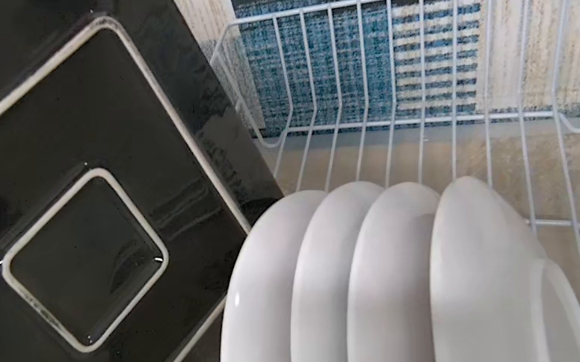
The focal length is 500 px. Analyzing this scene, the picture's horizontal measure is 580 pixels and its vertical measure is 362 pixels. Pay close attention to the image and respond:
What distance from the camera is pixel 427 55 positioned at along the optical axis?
508 mm

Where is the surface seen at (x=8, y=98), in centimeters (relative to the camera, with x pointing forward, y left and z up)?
(18.9, 11.4, 3.2)

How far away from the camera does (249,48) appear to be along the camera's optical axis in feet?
1.739

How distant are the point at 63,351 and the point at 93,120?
0.324ft

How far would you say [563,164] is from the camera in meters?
0.468

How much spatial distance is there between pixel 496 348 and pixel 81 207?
0.575 feet

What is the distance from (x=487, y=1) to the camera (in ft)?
1.530

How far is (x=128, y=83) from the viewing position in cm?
22.4

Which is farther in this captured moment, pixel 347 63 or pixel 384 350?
pixel 347 63

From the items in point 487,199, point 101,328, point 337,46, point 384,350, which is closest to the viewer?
point 384,350

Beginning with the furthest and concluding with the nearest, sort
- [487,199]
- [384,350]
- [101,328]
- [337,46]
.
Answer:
1. [337,46]
2. [487,199]
3. [101,328]
4. [384,350]

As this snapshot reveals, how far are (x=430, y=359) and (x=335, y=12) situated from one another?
1.189 feet

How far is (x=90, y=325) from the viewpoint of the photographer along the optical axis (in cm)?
21.9

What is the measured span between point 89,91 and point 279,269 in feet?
0.363

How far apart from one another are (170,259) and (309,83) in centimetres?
33.9

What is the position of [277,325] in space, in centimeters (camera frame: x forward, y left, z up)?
(20.7, 0.6, -5.6)

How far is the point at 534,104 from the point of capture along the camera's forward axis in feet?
1.708

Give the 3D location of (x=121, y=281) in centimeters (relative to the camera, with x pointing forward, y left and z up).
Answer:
(22.8, 8.1, -4.5)

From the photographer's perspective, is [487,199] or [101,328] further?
[487,199]

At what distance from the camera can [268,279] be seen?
8.59 inches

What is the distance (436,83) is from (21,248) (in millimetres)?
426

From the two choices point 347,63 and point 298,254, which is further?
point 347,63

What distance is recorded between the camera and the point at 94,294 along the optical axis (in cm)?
21.9
